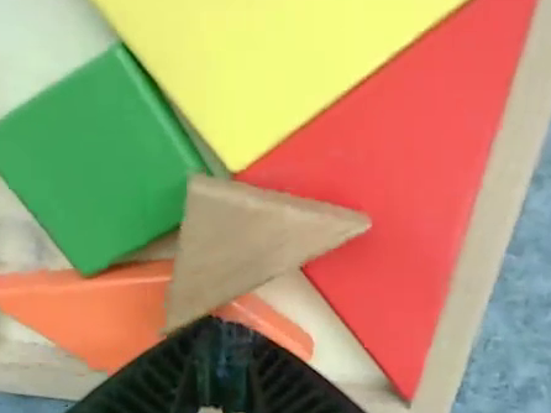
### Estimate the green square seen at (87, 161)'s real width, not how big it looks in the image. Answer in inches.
That'd be about 1.4in.

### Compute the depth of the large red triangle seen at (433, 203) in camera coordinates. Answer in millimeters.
112mm from the camera.

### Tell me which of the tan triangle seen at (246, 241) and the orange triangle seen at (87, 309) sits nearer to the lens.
Looks like the tan triangle.

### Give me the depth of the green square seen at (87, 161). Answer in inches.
4.3in.

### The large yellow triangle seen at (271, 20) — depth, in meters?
Around 0.098m.

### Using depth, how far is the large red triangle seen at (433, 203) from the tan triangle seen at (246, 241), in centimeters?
~4.0cm

